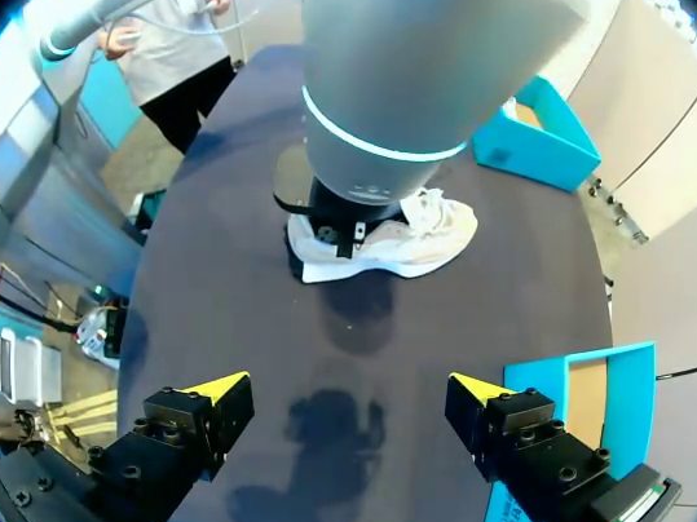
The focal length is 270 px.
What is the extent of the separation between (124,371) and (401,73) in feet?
1.76

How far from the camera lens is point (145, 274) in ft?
1.29

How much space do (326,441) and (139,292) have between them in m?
0.40

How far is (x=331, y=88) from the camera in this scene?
0.10m

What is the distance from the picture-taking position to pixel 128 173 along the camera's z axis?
1.49 metres

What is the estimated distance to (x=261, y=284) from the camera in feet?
1.30

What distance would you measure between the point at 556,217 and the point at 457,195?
260mm

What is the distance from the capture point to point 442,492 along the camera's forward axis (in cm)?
27.5

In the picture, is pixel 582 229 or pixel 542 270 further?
pixel 582 229

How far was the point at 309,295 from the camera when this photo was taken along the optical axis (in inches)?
15.45

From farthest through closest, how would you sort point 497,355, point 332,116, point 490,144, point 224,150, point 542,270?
point 224,150 → point 490,144 → point 542,270 → point 497,355 → point 332,116

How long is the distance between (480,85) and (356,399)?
14.34 inches

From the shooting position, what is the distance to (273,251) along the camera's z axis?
1.371ft

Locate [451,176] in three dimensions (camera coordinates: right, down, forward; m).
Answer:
(0.203, -0.169, 0.494)

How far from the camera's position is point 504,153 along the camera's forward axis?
46.6cm

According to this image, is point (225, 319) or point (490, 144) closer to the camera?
point (225, 319)

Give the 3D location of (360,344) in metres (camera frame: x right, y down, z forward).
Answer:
(0.016, 0.116, 0.366)

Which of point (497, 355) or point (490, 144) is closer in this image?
point (497, 355)

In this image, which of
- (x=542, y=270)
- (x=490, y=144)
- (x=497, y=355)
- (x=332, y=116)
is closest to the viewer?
(x=332, y=116)

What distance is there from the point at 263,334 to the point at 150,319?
21.2 centimetres

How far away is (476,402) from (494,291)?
1.218 feet

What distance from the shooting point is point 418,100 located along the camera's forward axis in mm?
85

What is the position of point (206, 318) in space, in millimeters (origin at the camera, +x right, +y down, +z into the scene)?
(-219, 85, 372)
